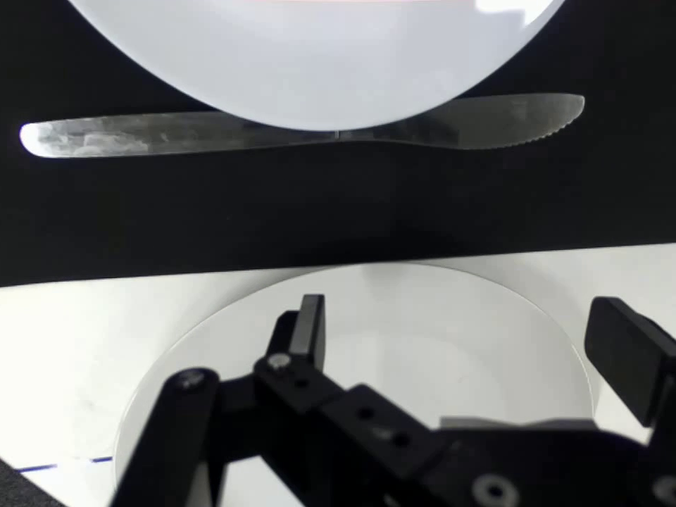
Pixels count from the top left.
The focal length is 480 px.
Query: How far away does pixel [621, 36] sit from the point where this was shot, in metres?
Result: 0.185
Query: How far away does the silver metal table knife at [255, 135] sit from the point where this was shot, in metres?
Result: 0.188
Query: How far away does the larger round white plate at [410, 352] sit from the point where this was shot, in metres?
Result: 0.237
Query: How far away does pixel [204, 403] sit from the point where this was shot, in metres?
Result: 0.100
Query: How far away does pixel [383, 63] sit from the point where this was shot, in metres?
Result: 0.168
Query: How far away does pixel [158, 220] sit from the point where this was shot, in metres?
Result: 0.201
